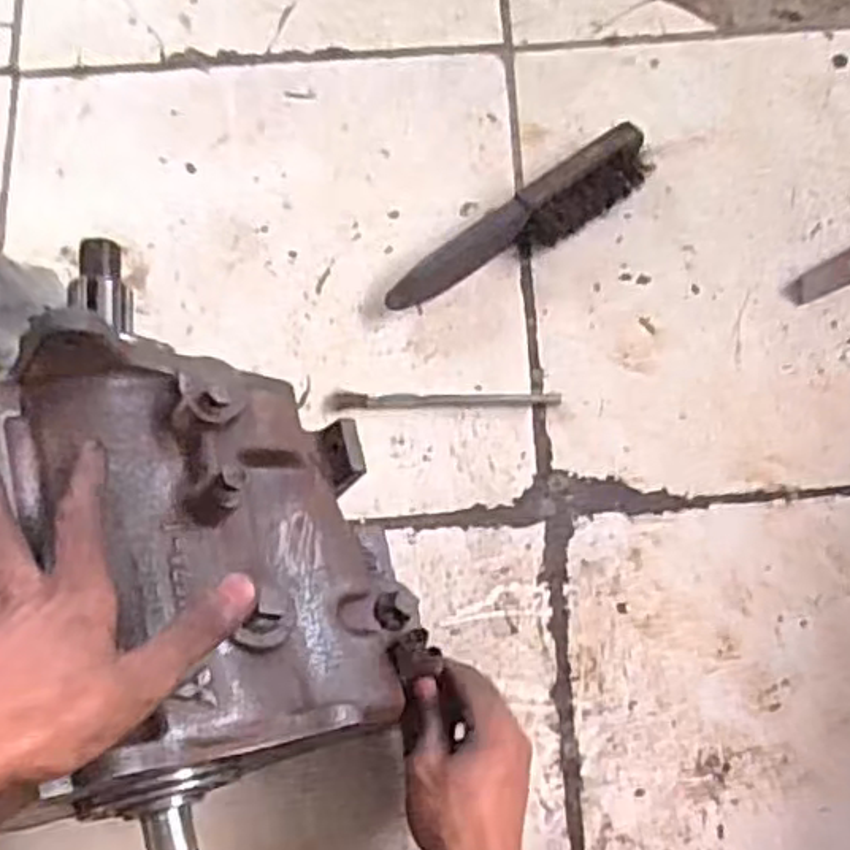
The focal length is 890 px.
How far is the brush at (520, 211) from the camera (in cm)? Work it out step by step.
Edge pixels: (385, 310), (644, 140)
Real size across the view ≈ 23.5 cm
Size in pixels = sqrt((644 - 385)^2 + (310 - 140)^2) = 310 px
Depth = focal length * real size / size in pixels = 890 * 23.5 / 310 = 67.5 cm
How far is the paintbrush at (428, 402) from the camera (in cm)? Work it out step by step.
Edge pixels: (324, 402), (561, 401)
Real size across the view ≈ 17.4 cm
Size in pixels = sqrt((561 - 324)^2 + (402 - 401)^2) = 237 px
Depth = focal length * real size / size in pixels = 890 * 17.4 / 237 = 65.3 cm
